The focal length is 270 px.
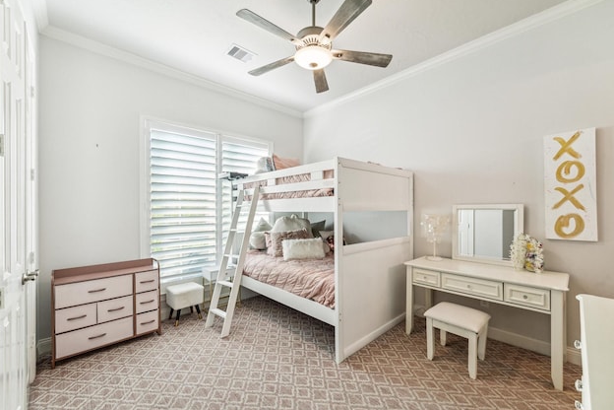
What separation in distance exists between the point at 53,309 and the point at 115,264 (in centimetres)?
64

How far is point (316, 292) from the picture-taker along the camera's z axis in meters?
2.48

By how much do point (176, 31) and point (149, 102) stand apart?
948mm

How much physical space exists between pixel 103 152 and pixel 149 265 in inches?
50.9

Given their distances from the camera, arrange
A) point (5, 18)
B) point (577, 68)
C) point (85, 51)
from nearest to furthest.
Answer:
point (5, 18) → point (577, 68) → point (85, 51)

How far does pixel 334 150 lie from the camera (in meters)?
4.25

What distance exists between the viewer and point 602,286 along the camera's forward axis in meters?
2.11

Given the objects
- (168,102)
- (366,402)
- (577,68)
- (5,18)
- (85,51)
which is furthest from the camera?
(168,102)

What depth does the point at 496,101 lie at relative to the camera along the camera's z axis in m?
2.63

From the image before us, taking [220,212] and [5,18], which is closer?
[5,18]

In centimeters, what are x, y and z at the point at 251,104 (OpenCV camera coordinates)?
(-84, -151, 402)

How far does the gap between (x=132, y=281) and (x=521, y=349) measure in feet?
12.3

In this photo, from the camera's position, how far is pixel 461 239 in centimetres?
283

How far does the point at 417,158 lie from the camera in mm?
3245

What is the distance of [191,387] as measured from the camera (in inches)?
78.7

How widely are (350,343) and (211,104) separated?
329 centimetres

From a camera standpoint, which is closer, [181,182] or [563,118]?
[563,118]

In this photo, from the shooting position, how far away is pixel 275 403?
6.02 ft

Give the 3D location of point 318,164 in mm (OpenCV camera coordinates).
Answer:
(104, -379, 2472)

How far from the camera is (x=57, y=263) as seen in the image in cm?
251

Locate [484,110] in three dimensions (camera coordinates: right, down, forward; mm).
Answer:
(1801, -955, 2708)

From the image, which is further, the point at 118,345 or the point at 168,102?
the point at 168,102

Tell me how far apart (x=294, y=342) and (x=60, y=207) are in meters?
2.58
